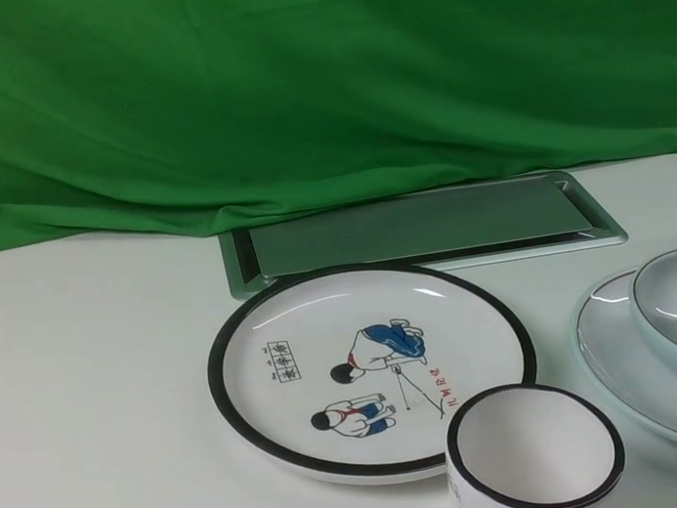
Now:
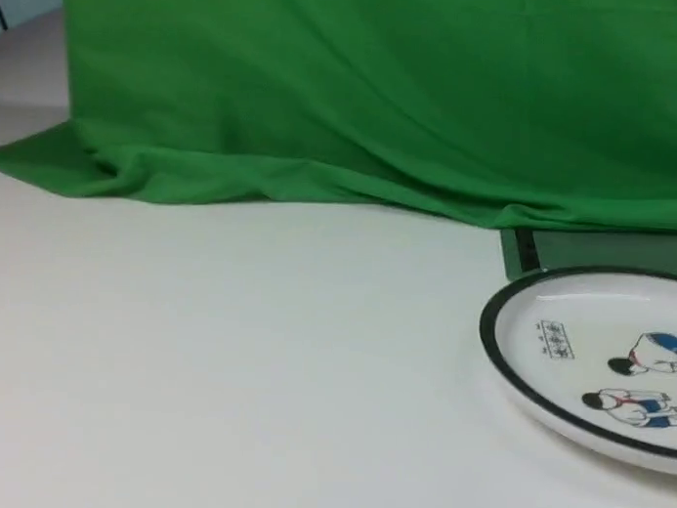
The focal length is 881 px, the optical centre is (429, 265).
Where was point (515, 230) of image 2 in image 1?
[232, 232]
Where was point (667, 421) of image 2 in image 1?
[384, 423]
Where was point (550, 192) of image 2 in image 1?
[258, 185]
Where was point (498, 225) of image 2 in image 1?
[215, 231]
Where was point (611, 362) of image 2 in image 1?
[333, 372]
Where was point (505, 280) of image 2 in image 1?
[229, 301]
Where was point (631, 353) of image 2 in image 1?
[350, 356]
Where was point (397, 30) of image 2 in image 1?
[61, 63]
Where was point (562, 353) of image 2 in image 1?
[289, 374]
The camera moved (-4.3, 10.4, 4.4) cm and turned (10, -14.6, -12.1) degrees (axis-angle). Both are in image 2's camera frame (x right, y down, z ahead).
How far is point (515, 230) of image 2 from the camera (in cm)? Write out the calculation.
In image 1: (232, 232)
Lens distortion: small
With the camera's turn undone = (232, 232) rotated by (-10, 14.6, 12.1) degrees = (453, 369)
Shift in y = 369 - 230 = 139 px
Pixels from centre = 369 - 265 = 104 px
Depth = (focal length · move down - pixels from centre · move ahead) / shift = (881 · 10.4 - 104 · 4.4) / 139 = (9162.4 - 457.6) / 139 = 8704.8 / 139 = 62.6 cm
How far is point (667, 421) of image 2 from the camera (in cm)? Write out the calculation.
In image 1: (384, 423)
Lens distortion: small
With the camera's turn undone = (384, 423) rotated by (-10, 14.6, 12.1) degrees = (561, 602)
Shift in y = 602 - 421 = 181 px
Pixels from centre = 602 - 265 = 337 px
Depth = (focal length · move down - pixels from centre · move ahead) / shift = (881 · 10.4 - 337 · 4.4) / 181 = (9162.4 - 1482.8) / 181 = 7679.6 / 181 = 42.4 cm
